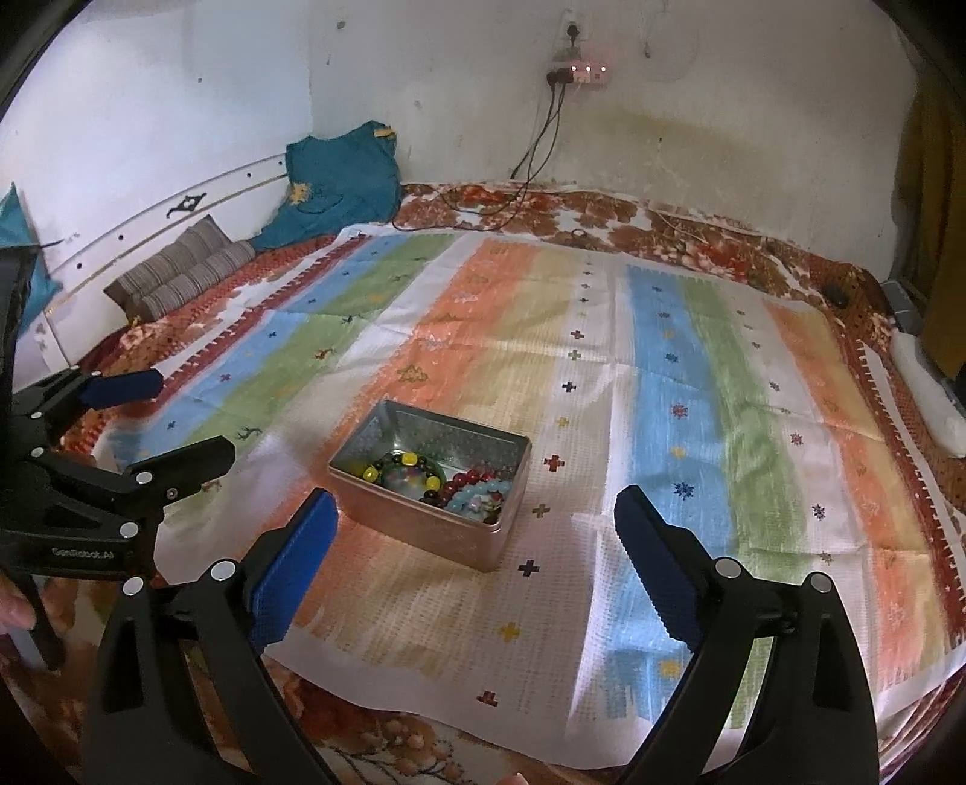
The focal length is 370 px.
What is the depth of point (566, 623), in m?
0.22
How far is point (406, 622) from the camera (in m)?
0.23
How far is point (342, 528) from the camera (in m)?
0.30
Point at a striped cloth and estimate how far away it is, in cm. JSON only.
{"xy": [695, 387], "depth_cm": 43.3}
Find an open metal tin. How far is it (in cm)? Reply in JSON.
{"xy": [387, 520], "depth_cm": 27.4}
